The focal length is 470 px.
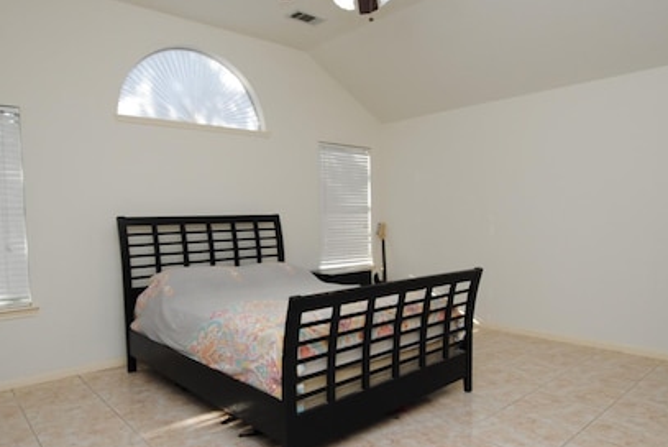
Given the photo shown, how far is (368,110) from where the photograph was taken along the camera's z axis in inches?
242

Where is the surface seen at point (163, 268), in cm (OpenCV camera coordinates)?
(-152, 40, 413)

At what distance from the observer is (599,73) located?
14.5 feet

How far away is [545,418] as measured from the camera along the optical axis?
118 inches

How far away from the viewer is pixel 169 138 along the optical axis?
431 cm

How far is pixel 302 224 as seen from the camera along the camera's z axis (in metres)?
5.37

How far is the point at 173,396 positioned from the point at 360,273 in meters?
2.98

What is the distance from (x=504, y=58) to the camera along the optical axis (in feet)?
15.1

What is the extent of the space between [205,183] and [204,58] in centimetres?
123

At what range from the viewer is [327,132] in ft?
18.6

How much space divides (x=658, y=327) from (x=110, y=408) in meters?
4.47

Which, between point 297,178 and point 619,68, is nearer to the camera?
point 619,68

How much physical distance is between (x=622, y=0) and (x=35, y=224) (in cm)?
472

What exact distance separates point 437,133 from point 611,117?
1839mm

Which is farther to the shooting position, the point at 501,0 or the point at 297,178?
the point at 297,178

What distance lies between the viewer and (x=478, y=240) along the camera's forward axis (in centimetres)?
542

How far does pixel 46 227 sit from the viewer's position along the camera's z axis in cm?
362

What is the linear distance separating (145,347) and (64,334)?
2.35ft

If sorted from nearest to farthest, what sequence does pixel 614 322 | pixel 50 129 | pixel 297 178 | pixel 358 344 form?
pixel 358 344 < pixel 50 129 < pixel 614 322 < pixel 297 178

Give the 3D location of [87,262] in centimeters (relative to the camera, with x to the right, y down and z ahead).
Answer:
(-204, 32, 383)

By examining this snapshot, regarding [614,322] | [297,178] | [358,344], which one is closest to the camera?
[358,344]

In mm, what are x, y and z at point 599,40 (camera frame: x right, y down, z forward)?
(2173, -1493, 4065)
